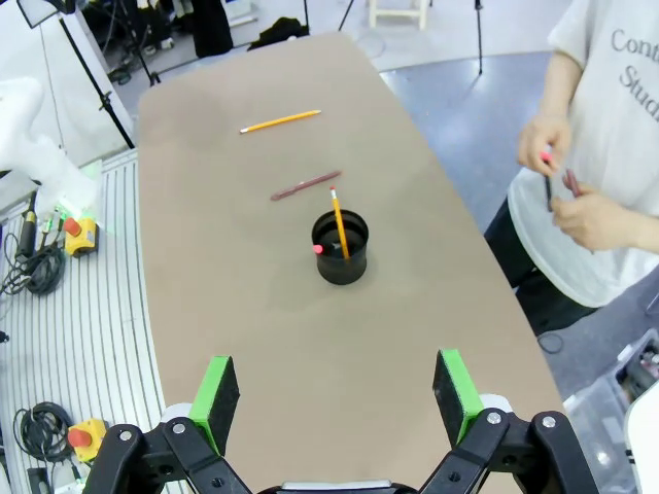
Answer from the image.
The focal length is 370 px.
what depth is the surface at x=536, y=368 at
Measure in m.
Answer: 0.519 m
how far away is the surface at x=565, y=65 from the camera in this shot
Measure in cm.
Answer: 47.5 cm
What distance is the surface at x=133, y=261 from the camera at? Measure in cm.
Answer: 80.3 cm
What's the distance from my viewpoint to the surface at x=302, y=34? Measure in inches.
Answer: 83.9 in
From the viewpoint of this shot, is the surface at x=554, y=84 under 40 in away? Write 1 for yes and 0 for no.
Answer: 1
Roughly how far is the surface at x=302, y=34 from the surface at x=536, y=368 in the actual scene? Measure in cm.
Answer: 234.0 cm
